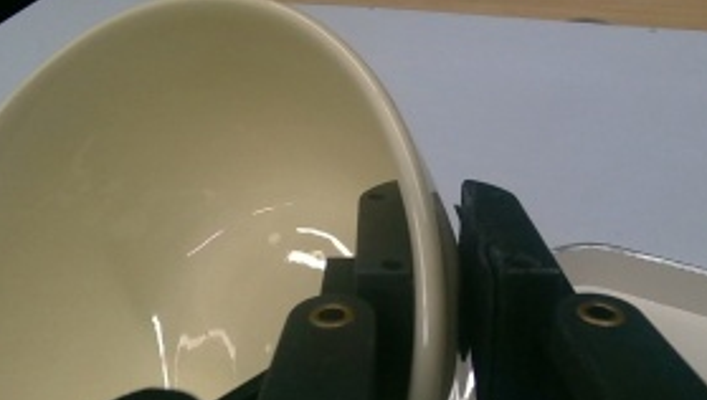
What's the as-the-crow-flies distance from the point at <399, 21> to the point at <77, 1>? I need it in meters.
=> around 0.369 meters
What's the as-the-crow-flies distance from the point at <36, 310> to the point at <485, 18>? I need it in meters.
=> around 0.315 meters
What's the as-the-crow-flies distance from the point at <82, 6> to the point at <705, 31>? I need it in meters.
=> around 0.552 meters
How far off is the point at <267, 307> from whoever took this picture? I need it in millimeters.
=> around 172 millimeters
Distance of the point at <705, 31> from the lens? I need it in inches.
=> around 13.4 inches
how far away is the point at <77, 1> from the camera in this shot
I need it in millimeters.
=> around 573 millimeters
